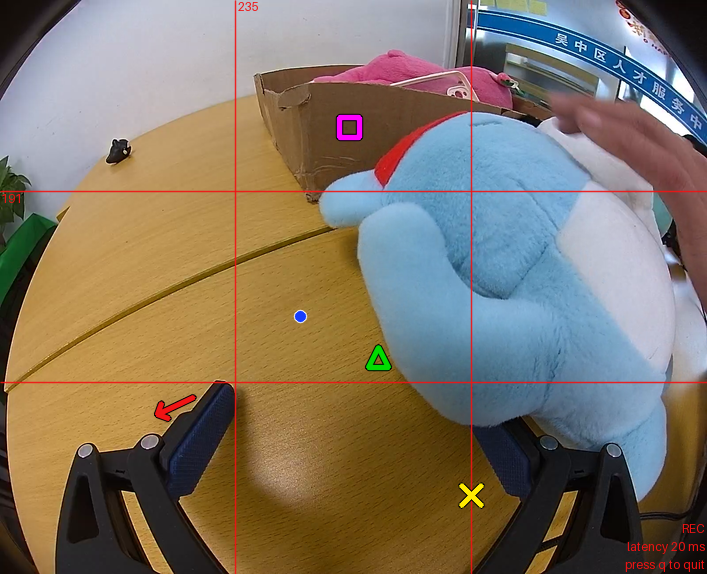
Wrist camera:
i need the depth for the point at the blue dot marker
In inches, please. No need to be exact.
Roughly 6 inches.
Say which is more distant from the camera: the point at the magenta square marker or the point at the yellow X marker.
The farther one is the point at the magenta square marker.
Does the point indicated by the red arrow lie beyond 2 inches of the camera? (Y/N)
Y
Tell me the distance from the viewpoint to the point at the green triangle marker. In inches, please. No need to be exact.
5 inches, roughly.
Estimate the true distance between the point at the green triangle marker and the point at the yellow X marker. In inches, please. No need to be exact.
About 3 inches.
